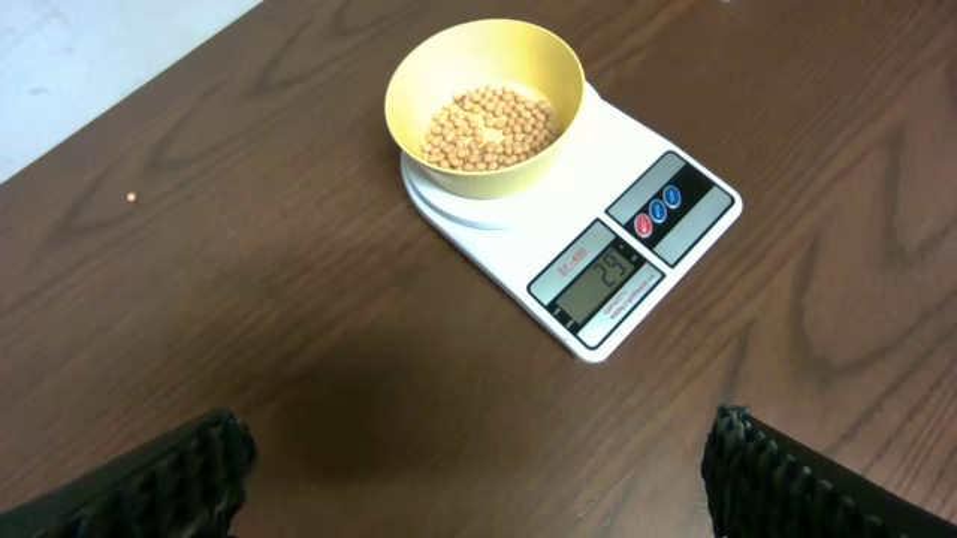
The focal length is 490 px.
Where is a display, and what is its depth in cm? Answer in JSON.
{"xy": [609, 271], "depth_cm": 29.6}
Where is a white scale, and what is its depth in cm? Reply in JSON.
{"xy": [586, 244], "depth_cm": 30.3}
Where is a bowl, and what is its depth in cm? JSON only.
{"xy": [500, 53], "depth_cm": 32.1}
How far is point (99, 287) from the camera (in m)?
0.356
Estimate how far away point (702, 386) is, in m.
0.277
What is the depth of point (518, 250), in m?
0.304
